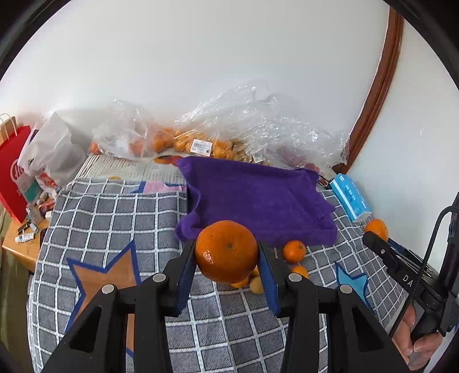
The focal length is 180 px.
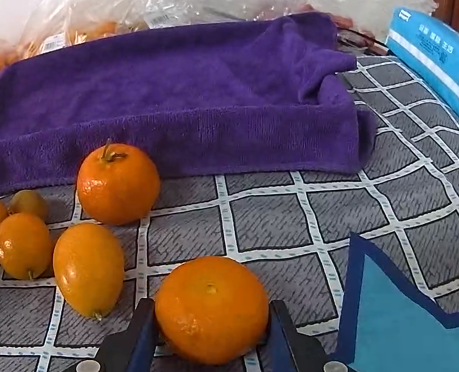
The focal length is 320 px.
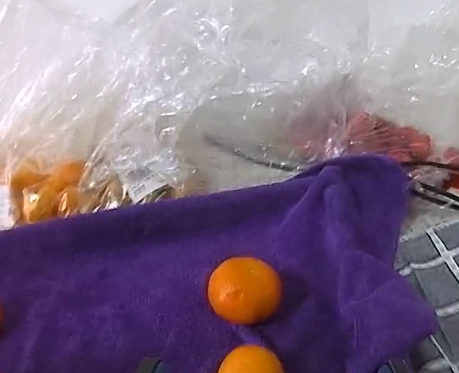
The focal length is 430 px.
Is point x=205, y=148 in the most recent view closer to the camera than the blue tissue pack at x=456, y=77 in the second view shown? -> no
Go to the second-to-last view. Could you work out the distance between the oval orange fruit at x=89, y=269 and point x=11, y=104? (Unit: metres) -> 0.274 meters
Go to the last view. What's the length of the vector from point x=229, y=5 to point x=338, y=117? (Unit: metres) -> 0.137 meters
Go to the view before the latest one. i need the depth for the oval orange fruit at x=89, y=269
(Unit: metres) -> 0.113 meters
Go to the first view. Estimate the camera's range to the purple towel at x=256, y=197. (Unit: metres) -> 0.393 meters
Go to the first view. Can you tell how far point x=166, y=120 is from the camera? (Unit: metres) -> 0.466 meters
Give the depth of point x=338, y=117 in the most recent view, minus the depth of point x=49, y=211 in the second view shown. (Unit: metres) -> 0.147 meters
